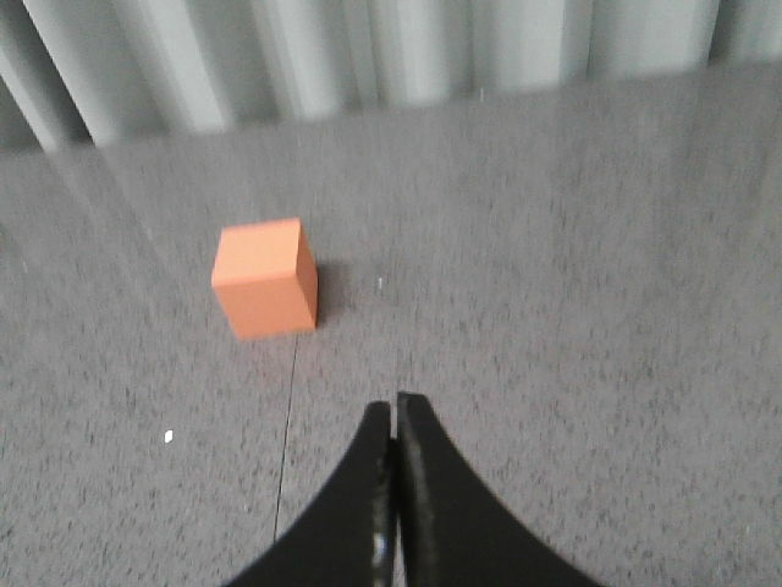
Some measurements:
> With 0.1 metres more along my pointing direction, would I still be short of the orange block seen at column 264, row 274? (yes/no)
Yes
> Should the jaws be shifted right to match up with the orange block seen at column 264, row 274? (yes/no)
No
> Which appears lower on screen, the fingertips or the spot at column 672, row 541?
The spot at column 672, row 541
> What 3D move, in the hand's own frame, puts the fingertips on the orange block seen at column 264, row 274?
Left by 0.090 metres, down by 0.072 metres, forward by 0.293 metres
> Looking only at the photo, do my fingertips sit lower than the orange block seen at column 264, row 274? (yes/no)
Yes
